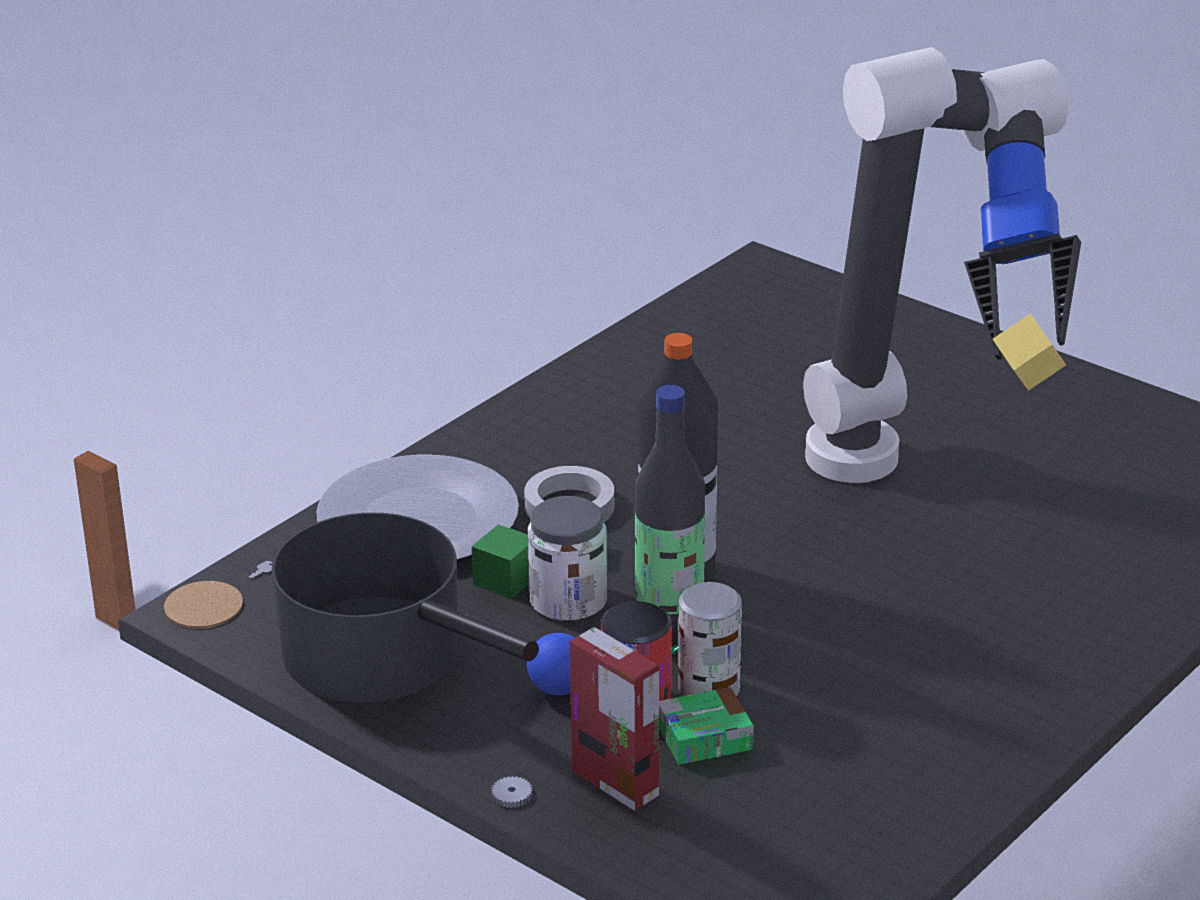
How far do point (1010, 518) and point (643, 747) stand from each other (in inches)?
27.06

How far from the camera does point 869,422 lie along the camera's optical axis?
311.8cm

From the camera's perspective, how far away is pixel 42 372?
5.201 m

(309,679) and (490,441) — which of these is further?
(490,441)

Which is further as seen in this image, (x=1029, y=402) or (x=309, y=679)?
(x=1029, y=402)

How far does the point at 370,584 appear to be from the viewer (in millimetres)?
2930

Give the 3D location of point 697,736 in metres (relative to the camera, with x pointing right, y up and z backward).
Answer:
(0.101, -0.296, -2.672)

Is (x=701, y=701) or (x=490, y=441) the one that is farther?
(x=490, y=441)

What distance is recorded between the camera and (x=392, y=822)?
13.159 ft

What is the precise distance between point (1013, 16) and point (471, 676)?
4294 mm

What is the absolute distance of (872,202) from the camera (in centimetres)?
292.2

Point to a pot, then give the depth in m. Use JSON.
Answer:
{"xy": [368, 583], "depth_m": 2.929}

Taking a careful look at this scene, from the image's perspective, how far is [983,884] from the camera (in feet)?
12.713

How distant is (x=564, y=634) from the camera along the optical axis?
2773mm

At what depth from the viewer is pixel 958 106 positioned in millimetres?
2853

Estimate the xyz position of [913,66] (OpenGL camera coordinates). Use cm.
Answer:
(34.3, 42.0, -283.2)

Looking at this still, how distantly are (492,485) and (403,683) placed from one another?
40.4cm

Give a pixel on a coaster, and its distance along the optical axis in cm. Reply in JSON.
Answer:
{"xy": [203, 604], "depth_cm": 293.0}

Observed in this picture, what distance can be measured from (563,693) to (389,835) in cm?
129.5
